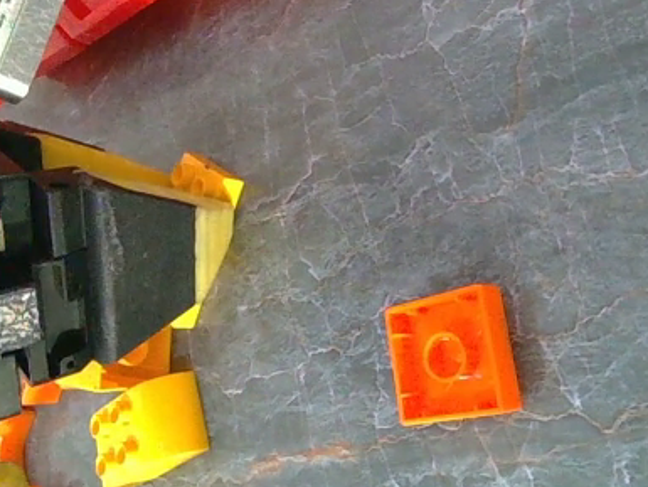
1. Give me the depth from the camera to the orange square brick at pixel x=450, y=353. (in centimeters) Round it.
approximately 17 centimeters
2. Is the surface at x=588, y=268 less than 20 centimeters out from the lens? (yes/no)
yes
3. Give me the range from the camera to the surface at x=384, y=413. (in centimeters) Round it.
approximately 20 centimeters
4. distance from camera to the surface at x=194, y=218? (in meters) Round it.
approximately 0.22 meters
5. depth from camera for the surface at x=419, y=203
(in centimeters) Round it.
approximately 19 centimeters
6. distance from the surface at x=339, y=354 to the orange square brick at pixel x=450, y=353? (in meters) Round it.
approximately 0.05 meters
